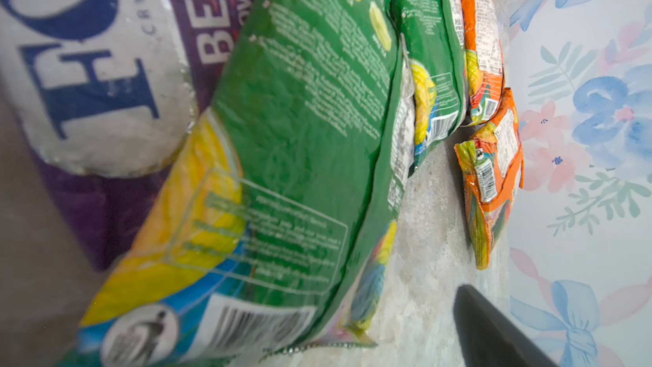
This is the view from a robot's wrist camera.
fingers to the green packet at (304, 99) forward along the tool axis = 1 cm
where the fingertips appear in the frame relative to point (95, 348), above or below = above
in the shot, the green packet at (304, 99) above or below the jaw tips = above
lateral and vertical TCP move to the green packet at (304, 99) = 1 cm left, then 7 cm up
